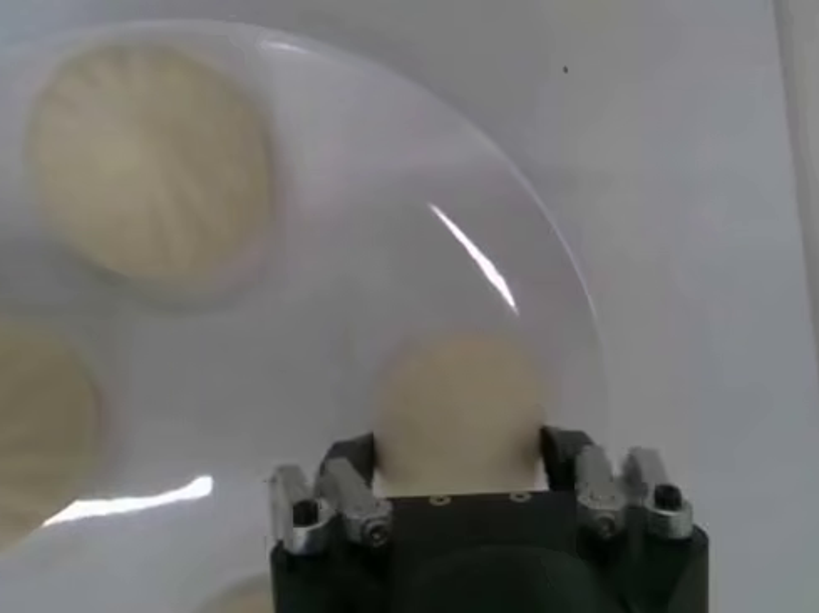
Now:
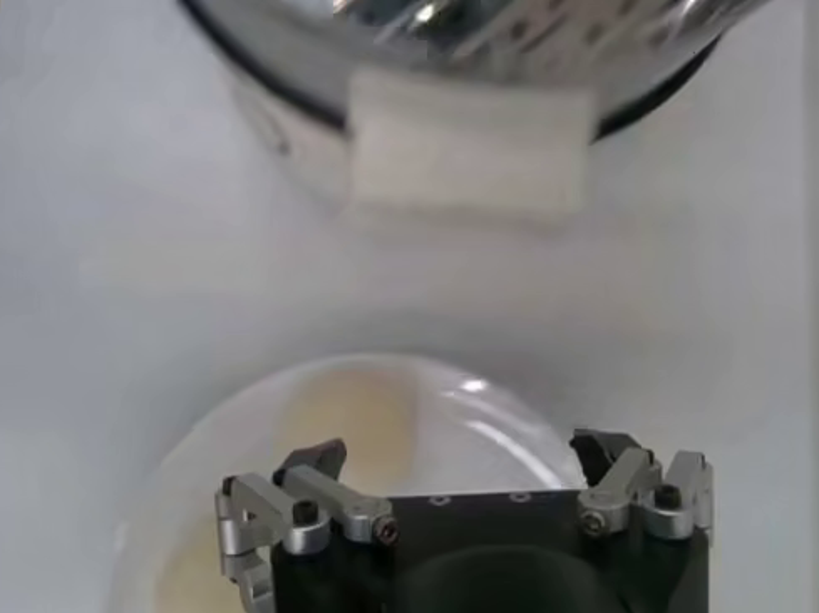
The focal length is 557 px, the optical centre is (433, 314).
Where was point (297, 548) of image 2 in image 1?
on the gripper
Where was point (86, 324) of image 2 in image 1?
out of view
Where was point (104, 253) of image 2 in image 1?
out of view
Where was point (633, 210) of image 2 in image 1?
out of view
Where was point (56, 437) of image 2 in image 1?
out of view
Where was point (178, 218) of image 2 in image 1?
out of view
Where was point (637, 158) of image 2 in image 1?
out of view
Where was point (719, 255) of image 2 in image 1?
out of view
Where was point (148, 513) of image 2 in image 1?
out of view
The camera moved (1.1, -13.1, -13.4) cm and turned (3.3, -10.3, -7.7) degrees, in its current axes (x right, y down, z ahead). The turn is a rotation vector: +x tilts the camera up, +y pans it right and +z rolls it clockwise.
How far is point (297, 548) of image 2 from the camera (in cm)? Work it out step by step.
Match in image 1: it moves with the camera, so can't triangulate
Estimated depth ≈ 13.8 cm
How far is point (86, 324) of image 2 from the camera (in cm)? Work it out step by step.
Match in image 1: out of view, so can't triangulate
Estimated depth ≈ 35.0 cm
